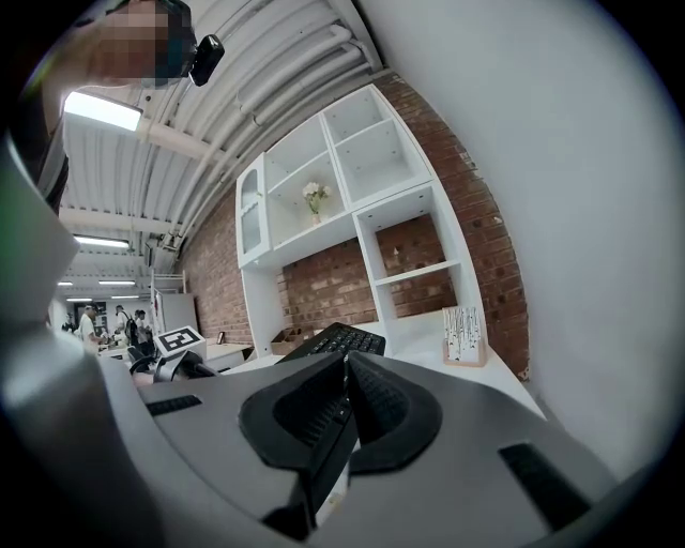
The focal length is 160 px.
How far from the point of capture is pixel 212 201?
1734 mm

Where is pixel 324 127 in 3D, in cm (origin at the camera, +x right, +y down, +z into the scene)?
(-9.1, -68.5, 60.9)

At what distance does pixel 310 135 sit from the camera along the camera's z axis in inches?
28.82

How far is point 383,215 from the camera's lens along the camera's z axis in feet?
1.88

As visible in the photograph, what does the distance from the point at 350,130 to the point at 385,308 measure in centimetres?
97.0

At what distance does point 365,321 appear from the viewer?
0.83m

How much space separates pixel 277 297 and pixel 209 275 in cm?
155.9

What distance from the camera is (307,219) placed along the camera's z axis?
91.7 cm

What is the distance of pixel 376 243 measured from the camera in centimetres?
67.4

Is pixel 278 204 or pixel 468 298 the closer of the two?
pixel 468 298

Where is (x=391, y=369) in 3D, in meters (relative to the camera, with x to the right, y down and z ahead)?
(0.026, 0.053, 0.078)

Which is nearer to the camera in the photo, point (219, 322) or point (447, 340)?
point (447, 340)

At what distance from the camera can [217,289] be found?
1.63m

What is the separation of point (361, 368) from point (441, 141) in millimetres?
1082

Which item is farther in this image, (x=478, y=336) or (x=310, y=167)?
(x=310, y=167)

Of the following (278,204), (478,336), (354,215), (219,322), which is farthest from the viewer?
(219,322)

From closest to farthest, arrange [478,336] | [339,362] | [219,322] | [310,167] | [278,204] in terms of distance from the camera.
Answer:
[339,362] < [478,336] < [310,167] < [278,204] < [219,322]

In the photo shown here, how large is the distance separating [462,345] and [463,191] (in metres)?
0.70

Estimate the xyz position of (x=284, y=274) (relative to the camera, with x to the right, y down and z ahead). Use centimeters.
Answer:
(-42.5, 1.1, 110.8)

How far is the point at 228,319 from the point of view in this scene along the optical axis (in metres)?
1.51

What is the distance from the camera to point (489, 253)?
573 millimetres

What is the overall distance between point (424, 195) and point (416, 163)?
0.407 feet

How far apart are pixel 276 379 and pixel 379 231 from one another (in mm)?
811
